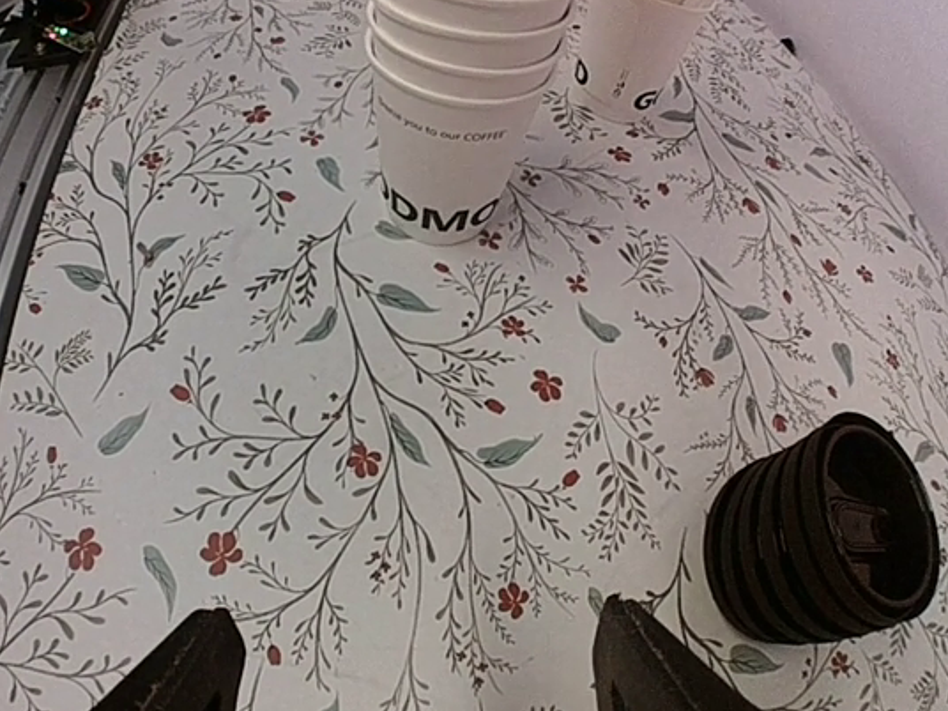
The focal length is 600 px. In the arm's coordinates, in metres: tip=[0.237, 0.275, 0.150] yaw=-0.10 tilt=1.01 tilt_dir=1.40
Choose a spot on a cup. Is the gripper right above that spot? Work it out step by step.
Cup: pixel (637, 34)
Going straight down, the gripper lands at: (374, 659)
Offset right in the picture ~ 0.160 m
Offset up in the picture ~ 0.336 m
Picture right, in the arm's axes = (cos(yaw), sin(yaw)) = (cos(-0.10), sin(-0.10)) = (0.995, -0.100)
Picture up, in the arm's axes = (-sin(yaw), cos(yaw)) = (0.100, 0.995)
Move = offset right * picture right + offset up * picture up = 0.160 * (0.995, -0.100) + 0.336 * (0.100, 0.995) = (0.193, 0.318) m
New position = tip + move = (0.237, 0.275) + (0.193, 0.318) = (0.430, 0.593) m
Length of the move = sqrt(0.193**2 + 0.318**2) = 0.372 m
Lined up (within 0.02 m)? 0.372 >= 0.02, so no
